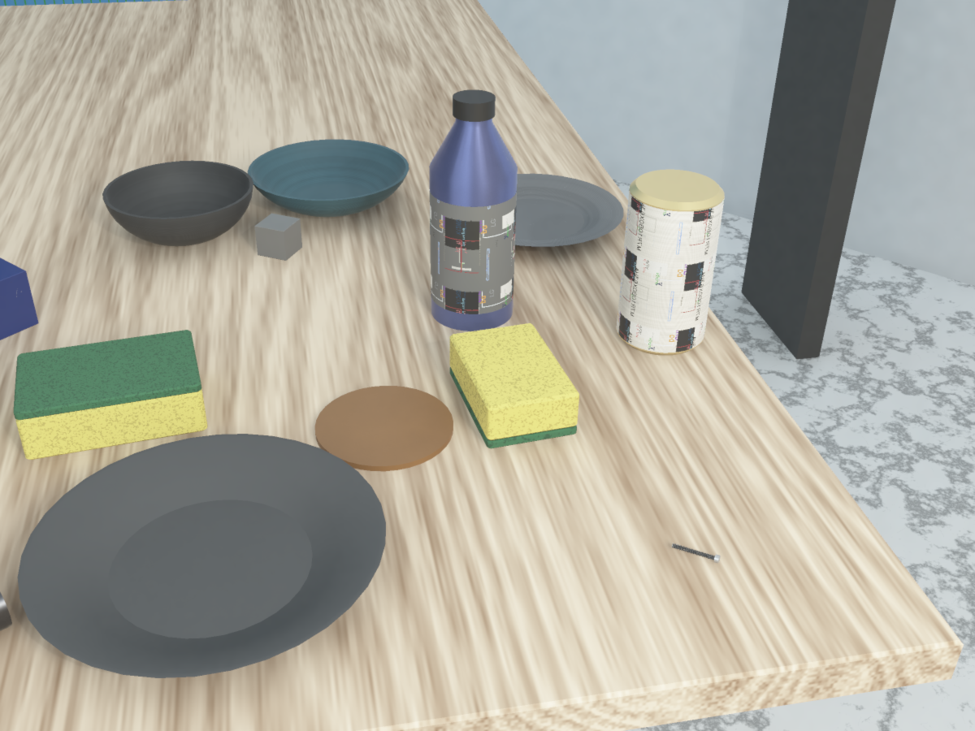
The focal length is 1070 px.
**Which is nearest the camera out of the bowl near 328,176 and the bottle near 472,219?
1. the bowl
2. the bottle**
2

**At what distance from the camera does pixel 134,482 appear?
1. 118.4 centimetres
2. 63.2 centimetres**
2

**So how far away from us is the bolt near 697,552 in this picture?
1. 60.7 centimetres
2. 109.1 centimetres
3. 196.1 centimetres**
1

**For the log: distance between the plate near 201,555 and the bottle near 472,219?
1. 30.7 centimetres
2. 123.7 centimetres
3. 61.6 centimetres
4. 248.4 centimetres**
1

